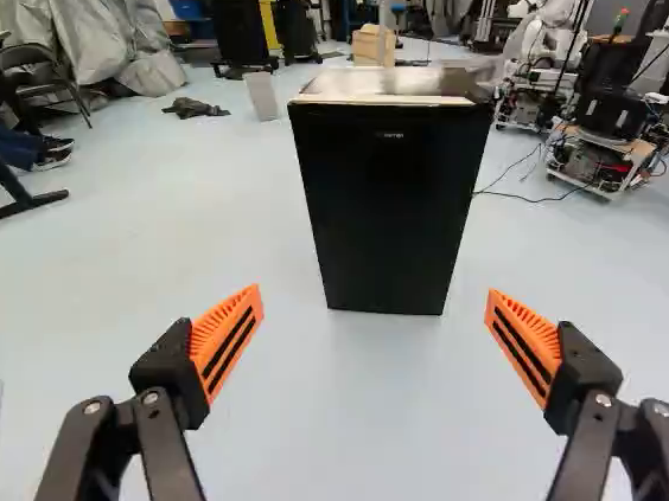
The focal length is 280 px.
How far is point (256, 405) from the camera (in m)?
0.866
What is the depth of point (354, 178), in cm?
74.0
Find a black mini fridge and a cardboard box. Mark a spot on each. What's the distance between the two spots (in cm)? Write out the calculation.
Black mini fridge: pixel (390, 141), depth ≈ 66.7 cm
Cardboard box: pixel (367, 36), depth ≈ 332.9 cm
Offset across the image ≈ 210.0 cm
Depth offset = 332.9 − 66.7 = 266.2 cm
Distance = √(offset across the image² + depth offset²) = √(210.0² + 266.2²) = 339.1 cm
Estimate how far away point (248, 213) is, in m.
1.624
